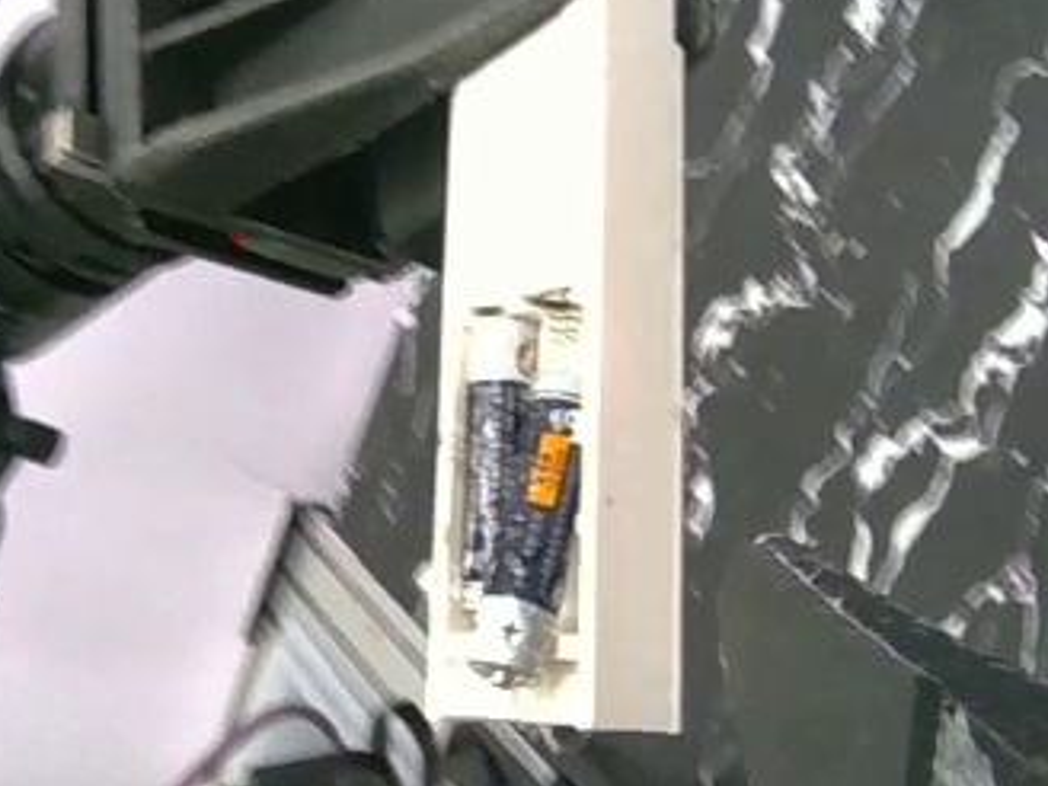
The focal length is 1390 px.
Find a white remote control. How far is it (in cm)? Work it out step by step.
Pixel: (560, 228)
Edges: (448, 208), (684, 209)
Span in pixels = √((684 − 448)² + (209 − 208)²) = 236 px
Real span ≈ 3.5 cm
Depth = focal length × real span / span in pixels = 1390 × 3.5 / 236 = 20.6 cm
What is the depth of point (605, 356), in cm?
18.3
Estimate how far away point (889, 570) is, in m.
0.49
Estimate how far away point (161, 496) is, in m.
0.81
